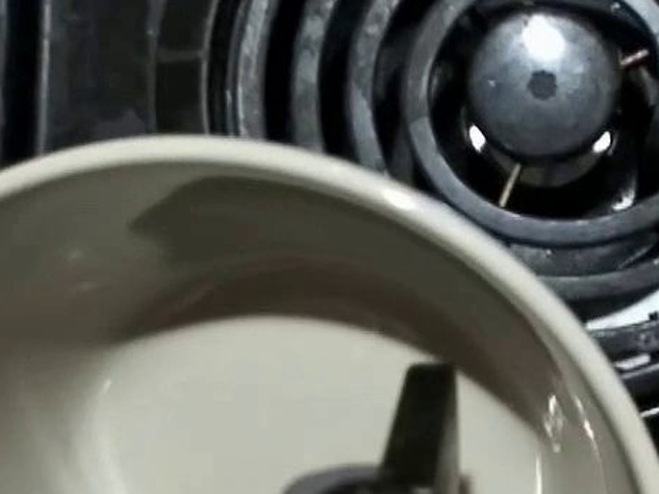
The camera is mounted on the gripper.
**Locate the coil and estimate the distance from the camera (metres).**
(545, 84), 0.248 m

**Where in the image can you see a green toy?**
Green toy not found.

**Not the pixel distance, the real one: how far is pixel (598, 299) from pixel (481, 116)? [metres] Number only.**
0.052

